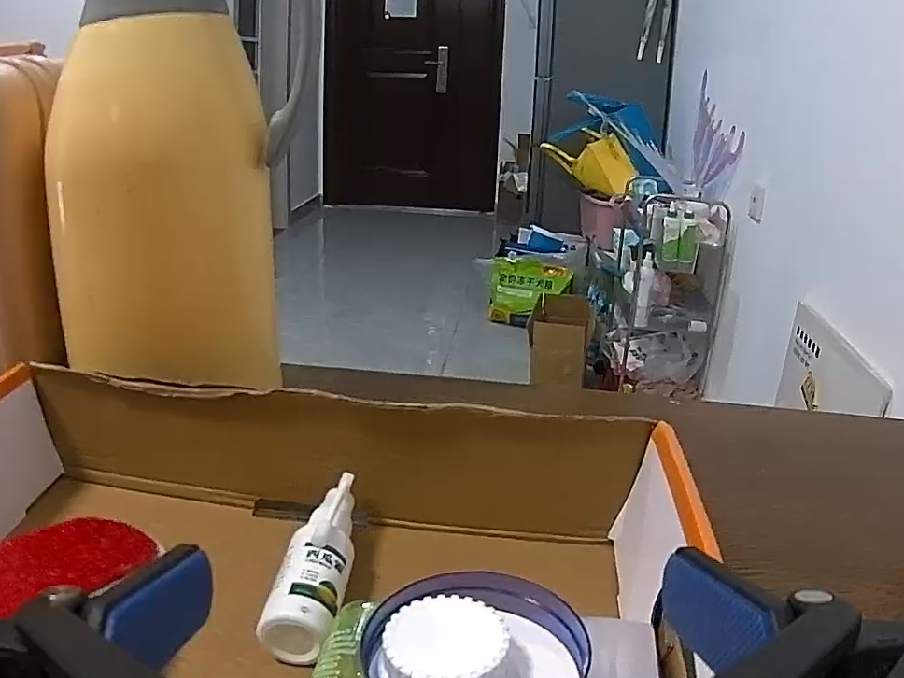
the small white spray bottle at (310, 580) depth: 260 mm
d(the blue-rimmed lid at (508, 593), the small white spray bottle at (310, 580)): 86 mm
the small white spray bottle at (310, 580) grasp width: 27 mm
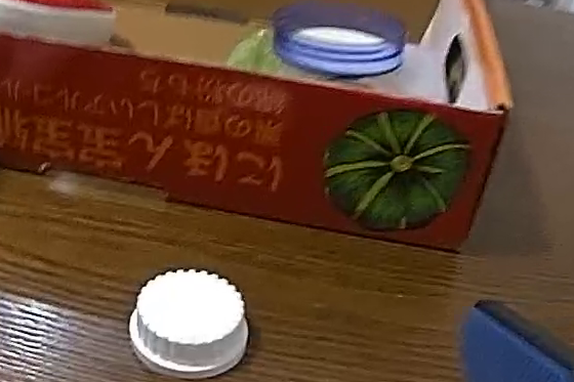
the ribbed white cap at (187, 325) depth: 250 mm
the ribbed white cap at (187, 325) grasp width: 40 mm
